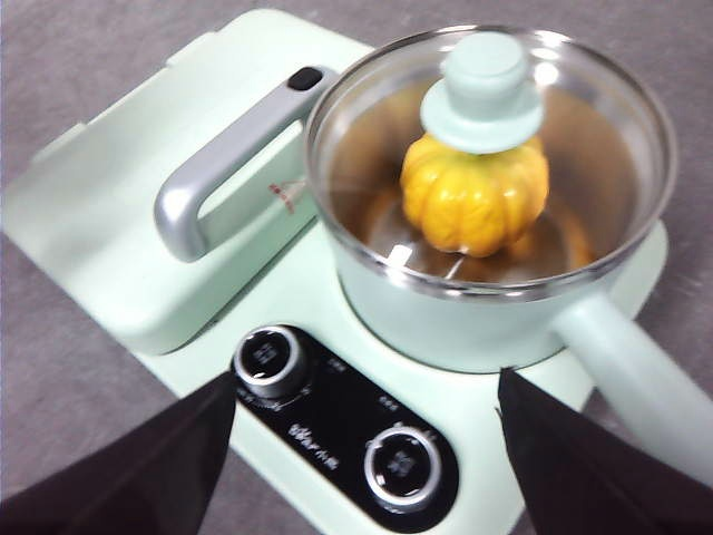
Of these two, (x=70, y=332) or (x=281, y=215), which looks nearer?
(x=281, y=215)

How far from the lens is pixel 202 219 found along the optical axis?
0.888ft

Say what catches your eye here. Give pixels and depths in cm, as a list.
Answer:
- pumpkin (472,201): 25.9 cm

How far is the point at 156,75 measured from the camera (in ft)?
1.22

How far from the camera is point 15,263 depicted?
1.312 ft

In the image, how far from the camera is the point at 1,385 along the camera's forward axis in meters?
0.34

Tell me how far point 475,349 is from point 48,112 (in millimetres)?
491

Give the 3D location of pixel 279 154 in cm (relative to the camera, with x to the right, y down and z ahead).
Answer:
(-5.1, -6.6, 29.8)

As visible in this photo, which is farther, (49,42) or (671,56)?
(49,42)

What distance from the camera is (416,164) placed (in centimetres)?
27.8

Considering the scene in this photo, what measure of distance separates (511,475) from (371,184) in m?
0.17

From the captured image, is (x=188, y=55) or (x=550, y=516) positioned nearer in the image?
(x=550, y=516)

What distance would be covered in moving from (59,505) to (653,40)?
0.55 metres

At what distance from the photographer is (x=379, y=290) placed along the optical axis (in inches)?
8.50

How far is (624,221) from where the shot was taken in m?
0.22

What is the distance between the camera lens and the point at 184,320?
0.27m

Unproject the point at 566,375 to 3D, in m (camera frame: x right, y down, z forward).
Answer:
(0.101, 0.055, 0.253)

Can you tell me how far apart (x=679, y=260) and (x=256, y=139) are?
288 mm
